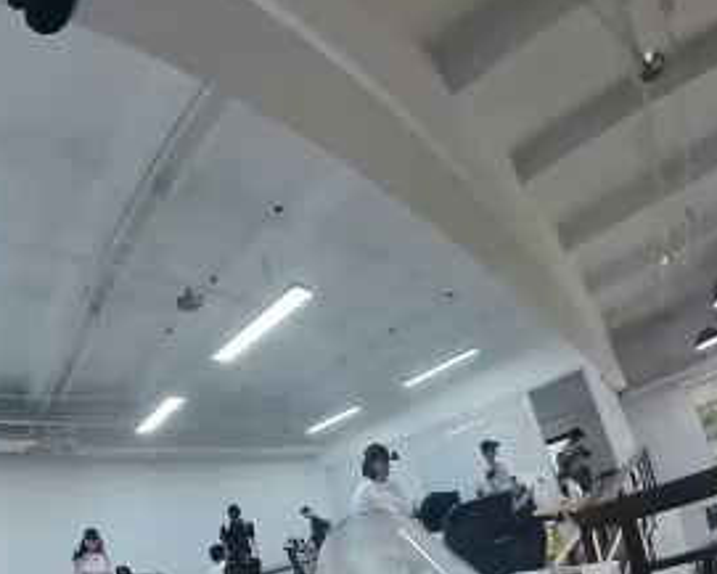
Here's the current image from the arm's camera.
The surface at [154, 321] vs the surface at [411, 271], which is nearer the lens? surface at [154, 321]
The surface at [363, 226] vs the surface at [199, 543], which is nearer the lens? surface at [363, 226]
The surface at [170, 326] vs the surface at [596, 437], which is nearer the lens? surface at [170, 326]
How far is the surface at [70, 398] from me, looking through this camera (m)? Digits only. 4.4
Distance of the surface at [70, 398] relative to the surface at [199, 543] (m)? Digits only. 2.8
